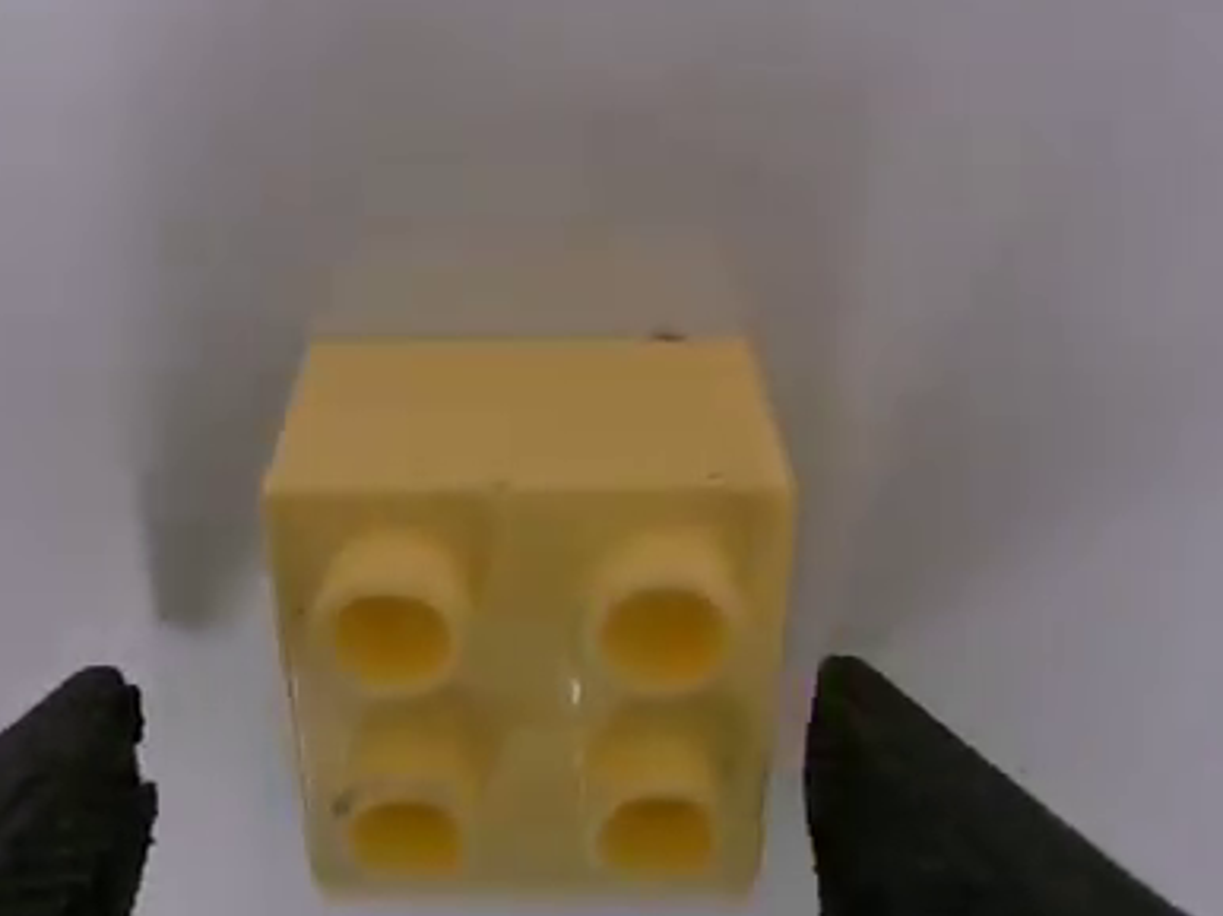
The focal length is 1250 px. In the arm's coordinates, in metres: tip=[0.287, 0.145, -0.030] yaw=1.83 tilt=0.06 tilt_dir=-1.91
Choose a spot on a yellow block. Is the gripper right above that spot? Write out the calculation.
Yellow block: at (527, 619)
Going straight down, the gripper lands at: (475, 736)
Gap right in the image ≈ 0.003 m
Gap up in the image ≈ 0.021 m
Image right, in the arm's axes = (cos(yaw), sin(yaw)) = (cos(1.83), sin(1.83)) = (-0.256, 0.967)
Image up, in the arm's axes = (-sin(yaw), cos(yaw)) = (-0.967, -0.256)
Move = gap right · image right + gap up · image up = 0.003 · (-0.256, 0.967) + 0.021 · (-0.967, -0.256) = (-0.021, -0.002) m
Goal = tip + move = (0.287, 0.145) + (-0.021, -0.002) = (0.266, 0.143) m
Distance to move = √((-0.021)² + (-0.002)²) = 0.021 m
Lined up (within 0.02 m)? 0.021 ≥ 0.02, so no
